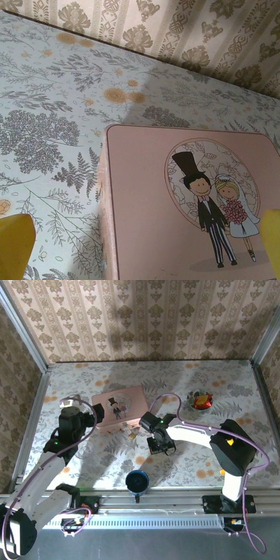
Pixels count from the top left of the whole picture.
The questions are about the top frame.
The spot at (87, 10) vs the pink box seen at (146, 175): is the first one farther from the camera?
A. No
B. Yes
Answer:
B
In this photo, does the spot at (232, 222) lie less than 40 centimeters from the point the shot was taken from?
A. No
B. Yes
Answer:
B
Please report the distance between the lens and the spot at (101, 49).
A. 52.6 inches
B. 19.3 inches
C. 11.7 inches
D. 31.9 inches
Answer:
B
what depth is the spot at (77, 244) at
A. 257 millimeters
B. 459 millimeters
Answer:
A
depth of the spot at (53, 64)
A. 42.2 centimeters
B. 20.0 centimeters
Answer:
A
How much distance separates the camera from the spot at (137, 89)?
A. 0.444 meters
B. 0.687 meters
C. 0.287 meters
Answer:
A
